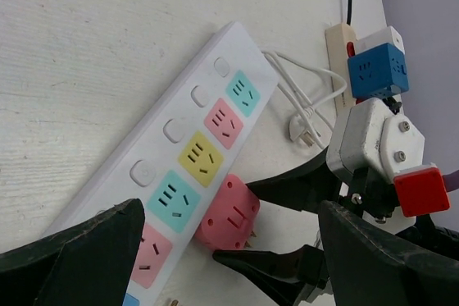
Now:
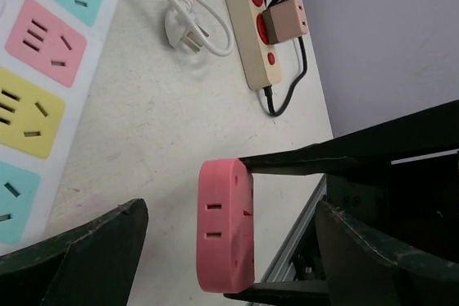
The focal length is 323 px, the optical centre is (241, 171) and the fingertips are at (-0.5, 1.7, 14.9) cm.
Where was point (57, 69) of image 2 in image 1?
[224, 138]
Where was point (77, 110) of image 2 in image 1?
[228, 164]
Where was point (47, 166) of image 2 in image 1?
[205, 192]
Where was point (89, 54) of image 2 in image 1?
[243, 133]
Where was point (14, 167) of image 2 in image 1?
[190, 187]
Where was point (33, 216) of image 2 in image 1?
[191, 219]
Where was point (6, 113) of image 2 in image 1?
[195, 156]
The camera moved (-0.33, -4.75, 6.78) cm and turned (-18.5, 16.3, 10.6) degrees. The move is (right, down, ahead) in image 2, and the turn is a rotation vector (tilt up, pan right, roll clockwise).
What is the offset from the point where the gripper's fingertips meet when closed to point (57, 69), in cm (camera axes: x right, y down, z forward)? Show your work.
In image 1: (224, 138)
Lens distortion: small
Corrected for the turn = (224, 138) rotated by (18.5, -16.3, -10.6) degrees = (104, 33)
Shift in x = 104 - 57 = 47 px
Pixels from centre = 104 - 241 = -137 px
Depth = (focal length × move right - pixels from centre × move ahead) / shift = (323 × (-0.33) - (-137) × 6.78) / 47 = (-106.59 - (-928.86)) / 47 = 822.27 / 47 = 17.5 cm
Right of the camera ≈ -10.1 cm
Down from the camera ≈ -5.6 cm
Offset = (right, down, depth) - fingertips = (-10.1, -5.6, 17.5) - (-0.5, 1.7, 14.9) = (-9.6, -7.3, 2.6) cm
Is that point where the fingertips would close? no
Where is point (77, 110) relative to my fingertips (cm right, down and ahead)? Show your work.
In image 1: (228, 164)
Lens distortion: small
Corrected for the turn = (228, 164) rotated by (18.5, -16.3, -10.6) degrees = (116, 64)
Shift in y = 64 - 110 = -46 px
Pixels from centre = 64 - 171 = -107 px
Depth = (focal length × move down - pixels from centre × move ahead) / shift = (323 × (-4.75) - (-107) × 6.78) / (-46) = (-1534.25 - (-725.46)) / (-46) = -808.79 / (-46) = 17.6 cm
Right of the camera = (x - centre x) × depth / focal length = (77 - 241) × 17.6 / 323 = -8.9 cm
Down from the camera = (y - centre y) × depth / focal length = (110 - 171) × 17.6 / 323 = -3.3 cm
Offset = (right, down, depth) - fingertips = (-8.9, -3.3, 17.6) - (-0.5, 1.7, 14.9) = (-8.4, -5.0, 2.7) cm
Is that point where the fingertips would close? no
